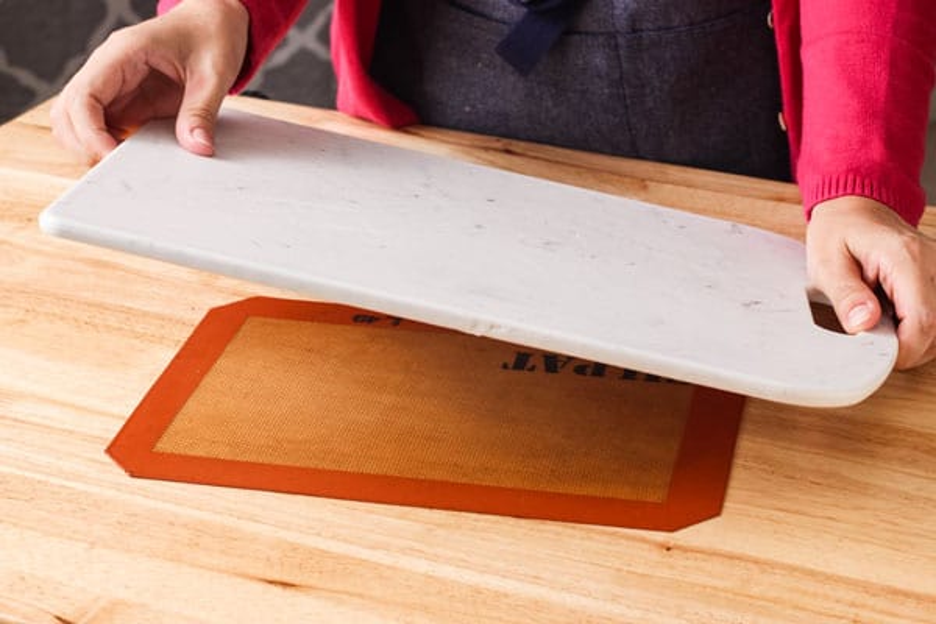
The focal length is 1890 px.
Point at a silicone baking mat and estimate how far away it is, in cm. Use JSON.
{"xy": [426, 420], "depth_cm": 96.8}
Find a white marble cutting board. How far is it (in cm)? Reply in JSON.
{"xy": [478, 255], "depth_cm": 93.5}
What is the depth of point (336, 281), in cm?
88.9
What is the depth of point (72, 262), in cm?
108.5
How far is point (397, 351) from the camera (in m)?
1.02
